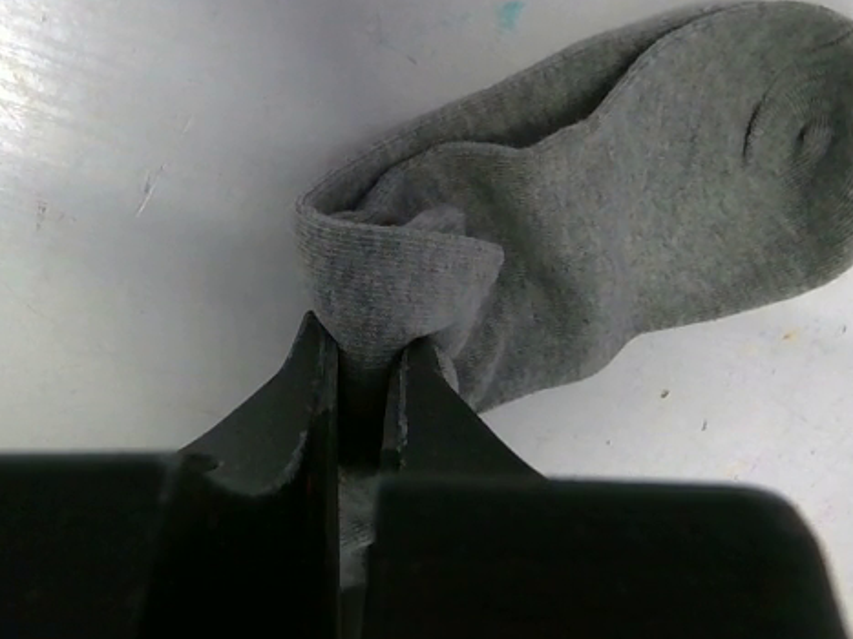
**Question:** For alignment with the grey sock located at column 687, row 168, would you move the gripper left or right?
**Answer:** Right

**Question:** How far away does the grey sock located at column 687, row 168 sit from the point where this was shot? No need to be exact.
**Answer:** 7 inches

